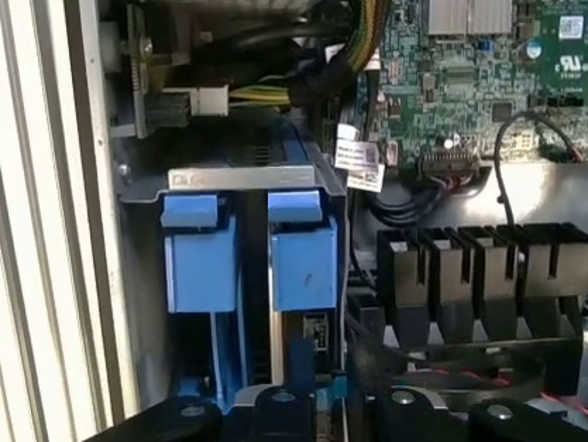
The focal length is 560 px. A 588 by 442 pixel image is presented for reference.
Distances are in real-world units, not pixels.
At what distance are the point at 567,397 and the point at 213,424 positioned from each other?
0.739 ft

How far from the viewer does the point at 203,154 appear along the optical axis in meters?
0.194

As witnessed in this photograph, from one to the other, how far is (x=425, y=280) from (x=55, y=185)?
0.728ft

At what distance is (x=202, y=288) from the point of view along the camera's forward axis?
0.178 meters

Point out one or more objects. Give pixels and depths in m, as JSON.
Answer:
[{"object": "disk", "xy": [301, 264], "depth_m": 0.179}, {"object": "motherboard", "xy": [543, 37], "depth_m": 0.297}]

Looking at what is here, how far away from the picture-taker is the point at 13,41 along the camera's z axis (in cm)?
30.3

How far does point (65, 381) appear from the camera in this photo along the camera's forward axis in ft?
1.229

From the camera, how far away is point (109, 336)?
0.549 ft

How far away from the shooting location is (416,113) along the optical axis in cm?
30.6

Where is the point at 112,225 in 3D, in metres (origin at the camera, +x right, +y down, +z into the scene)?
(-0.052, 0.001, 0.157)

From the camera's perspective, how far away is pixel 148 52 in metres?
0.174

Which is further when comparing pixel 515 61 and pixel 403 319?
pixel 515 61

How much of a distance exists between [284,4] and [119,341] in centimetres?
12.3

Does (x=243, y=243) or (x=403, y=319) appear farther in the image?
(x=403, y=319)

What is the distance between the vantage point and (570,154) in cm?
30.7

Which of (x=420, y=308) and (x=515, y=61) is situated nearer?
(x=420, y=308)

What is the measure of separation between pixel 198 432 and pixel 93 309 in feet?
0.929

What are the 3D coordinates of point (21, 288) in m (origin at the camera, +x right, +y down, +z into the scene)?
(-0.172, 0.043, 0.350)
